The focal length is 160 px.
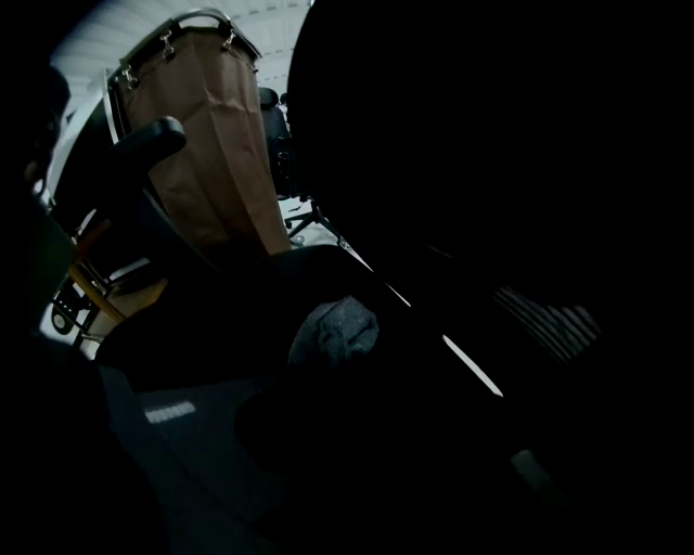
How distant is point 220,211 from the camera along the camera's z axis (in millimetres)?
390

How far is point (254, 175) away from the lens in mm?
415

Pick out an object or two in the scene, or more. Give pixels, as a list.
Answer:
- brown bag (218, 142)
- bunched grey cloth (337, 324)

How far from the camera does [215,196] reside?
35.4cm

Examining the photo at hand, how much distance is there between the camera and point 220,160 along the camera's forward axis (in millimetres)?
289

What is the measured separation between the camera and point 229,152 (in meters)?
0.293

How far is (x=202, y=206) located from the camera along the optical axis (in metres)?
0.357

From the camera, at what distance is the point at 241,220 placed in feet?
1.353
